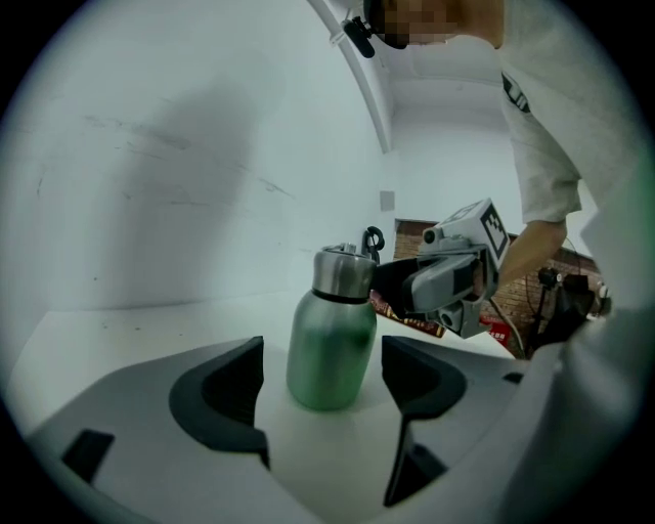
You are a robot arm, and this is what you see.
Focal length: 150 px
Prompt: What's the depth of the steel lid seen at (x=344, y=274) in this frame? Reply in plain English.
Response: The steel lid seen at (x=344, y=274) sits about 4.2 in away.

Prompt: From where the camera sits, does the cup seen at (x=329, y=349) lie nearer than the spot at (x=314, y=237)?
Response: Yep.

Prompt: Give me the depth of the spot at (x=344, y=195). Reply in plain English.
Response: Maybe 29.9 in.

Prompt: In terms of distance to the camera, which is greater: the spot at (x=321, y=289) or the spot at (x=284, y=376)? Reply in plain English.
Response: The spot at (x=284, y=376) is farther.

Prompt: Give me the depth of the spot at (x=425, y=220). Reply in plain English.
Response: 57.6 in, roughly.

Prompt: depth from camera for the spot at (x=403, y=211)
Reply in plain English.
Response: Maybe 61.6 in.

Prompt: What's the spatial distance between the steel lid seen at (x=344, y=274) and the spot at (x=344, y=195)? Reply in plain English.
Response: It comes to 29.4 in.

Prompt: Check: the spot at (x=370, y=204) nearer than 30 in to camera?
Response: Nope.

